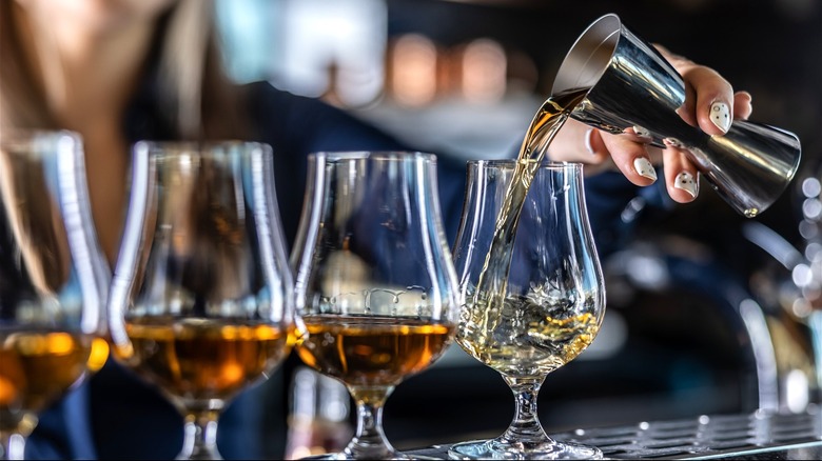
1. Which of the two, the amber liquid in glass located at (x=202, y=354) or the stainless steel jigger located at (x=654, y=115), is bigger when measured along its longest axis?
the stainless steel jigger
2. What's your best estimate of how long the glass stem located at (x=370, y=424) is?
around 2.9cm
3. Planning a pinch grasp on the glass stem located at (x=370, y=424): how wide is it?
around 1.0cm
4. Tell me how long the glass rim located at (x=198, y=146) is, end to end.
around 5.3cm
